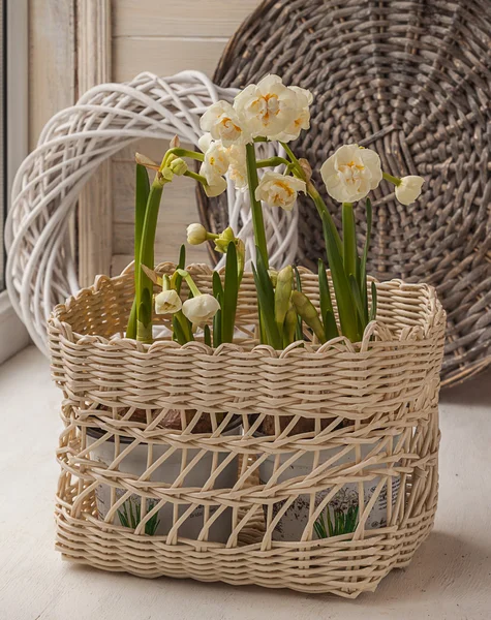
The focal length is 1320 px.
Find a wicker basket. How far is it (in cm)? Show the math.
Position in the image: (250, 388)
Edges: (61, 437), (436, 446)
Size in the image = sqrt((436 - 61)^2 + (446 - 437)^2) = 375 px
Actual size ≈ 26.7 cm
Distance from the camera = focal length * actual size / size in the image = 1320 * 26.7 / 375 = 94.0 cm
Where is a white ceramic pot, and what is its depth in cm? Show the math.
Position in the image: (167, 477)
Edges: (90, 457), (231, 508)
Size in the image = sqrt((231 - 90)^2 + (508 - 457)^2) = 150 px
Actual size ≈ 10.9 cm
Distance from the camera = focal length * actual size / size in the image = 1320 * 10.9 / 150 = 95.9 cm
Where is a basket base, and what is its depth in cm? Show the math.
Position in the image: (248, 558)
Edges: (56, 546), (409, 561)
Size in the image = sqrt((409 - 56)^2 + (561 - 546)^2) = 353 px
Actual size ≈ 25.7 cm
Distance from the camera = focal length * actual size / size in the image = 1320 * 25.7 / 353 = 96.1 cm
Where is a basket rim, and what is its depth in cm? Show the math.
Position in the image: (255, 348)
Edges: (48, 323), (438, 323)
Size in the image = 438 - 48 = 390 px
Actual size ≈ 27.5 cm
Distance from the camera = focal length * actual size / size in the image = 1320 * 27.5 / 390 = 93.1 cm
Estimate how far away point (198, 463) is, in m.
0.949
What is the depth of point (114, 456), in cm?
95.9
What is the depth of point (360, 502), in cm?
94.1
